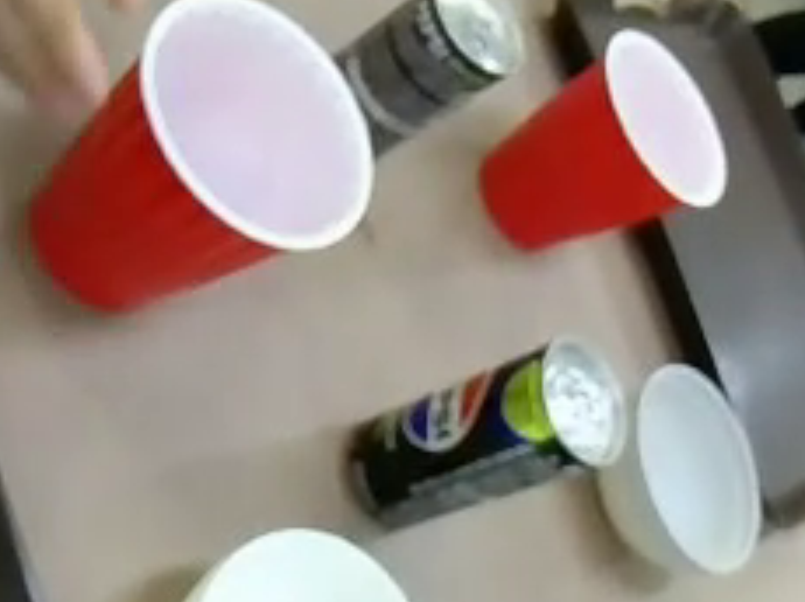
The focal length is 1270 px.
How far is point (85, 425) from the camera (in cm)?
47.0
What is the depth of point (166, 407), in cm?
49.6
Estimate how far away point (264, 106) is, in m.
0.467
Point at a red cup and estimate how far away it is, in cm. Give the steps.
Pixel: (624, 148)
Opposite edges: (550, 101), (658, 216)
Apparent size = √((658 - 550)² + (216 - 101)²) = 158 px
Real size ≈ 8.0 cm
Depth = focal length · real size / apparent size = 1270 · 8.0 / 158 = 64.3 cm
